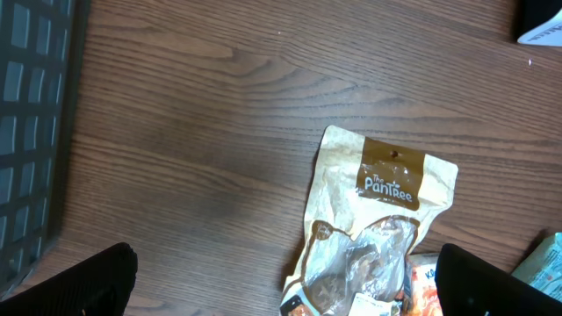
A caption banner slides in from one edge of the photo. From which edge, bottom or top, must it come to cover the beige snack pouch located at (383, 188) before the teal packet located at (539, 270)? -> Top
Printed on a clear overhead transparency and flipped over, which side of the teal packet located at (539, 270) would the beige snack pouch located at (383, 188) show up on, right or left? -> Right
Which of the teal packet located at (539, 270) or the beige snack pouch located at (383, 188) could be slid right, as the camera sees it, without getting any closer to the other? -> The teal packet
